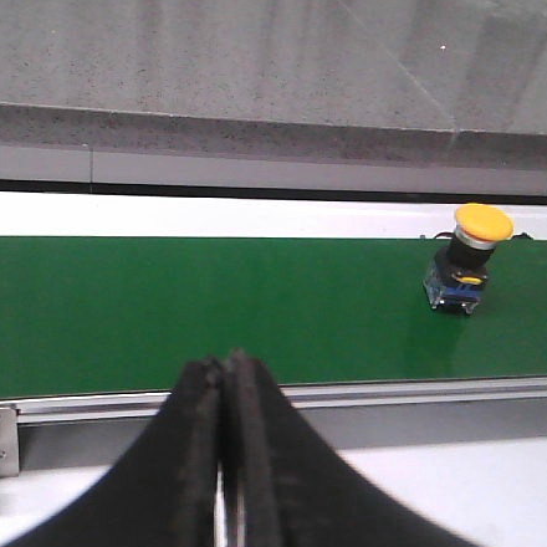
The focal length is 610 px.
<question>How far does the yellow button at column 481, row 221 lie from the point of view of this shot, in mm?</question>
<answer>Roughly 404 mm</answer>
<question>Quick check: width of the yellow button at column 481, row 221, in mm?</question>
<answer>Roughly 36 mm</answer>
